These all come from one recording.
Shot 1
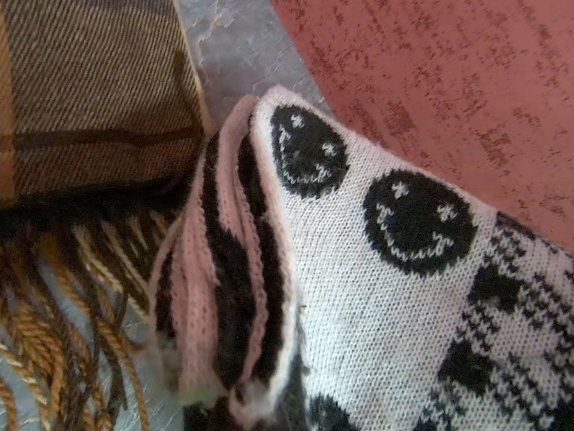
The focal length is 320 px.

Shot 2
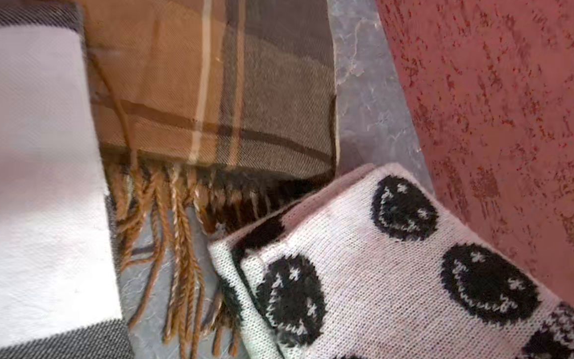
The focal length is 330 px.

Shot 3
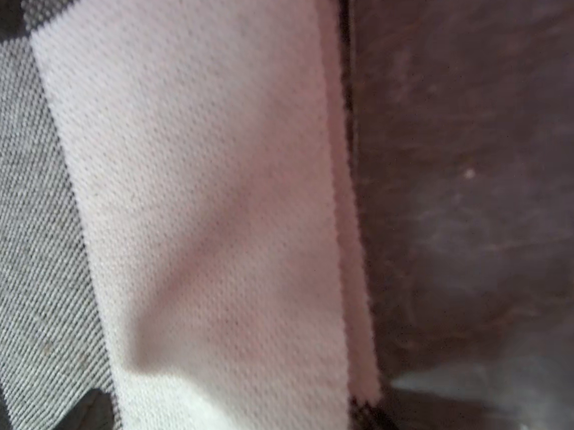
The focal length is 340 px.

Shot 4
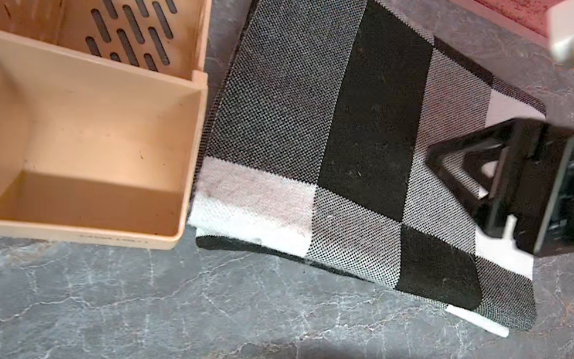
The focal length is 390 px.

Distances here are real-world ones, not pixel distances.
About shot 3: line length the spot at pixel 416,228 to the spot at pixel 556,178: 1 in
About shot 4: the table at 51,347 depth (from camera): 9 in
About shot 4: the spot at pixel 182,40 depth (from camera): 12 in
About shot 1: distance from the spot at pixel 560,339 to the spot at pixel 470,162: 11 in
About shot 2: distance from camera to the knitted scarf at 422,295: 10 in
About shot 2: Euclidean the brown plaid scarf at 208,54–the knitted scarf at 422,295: 9 in
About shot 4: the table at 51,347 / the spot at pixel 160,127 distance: 5 in
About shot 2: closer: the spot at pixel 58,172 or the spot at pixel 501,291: the spot at pixel 58,172
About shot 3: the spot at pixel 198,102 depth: 3 in
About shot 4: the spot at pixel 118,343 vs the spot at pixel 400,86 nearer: the spot at pixel 118,343
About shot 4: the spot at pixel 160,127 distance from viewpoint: 10 in
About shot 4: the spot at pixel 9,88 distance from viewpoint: 8 in
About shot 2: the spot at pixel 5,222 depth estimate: 6 in
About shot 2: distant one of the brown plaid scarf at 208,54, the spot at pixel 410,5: the spot at pixel 410,5
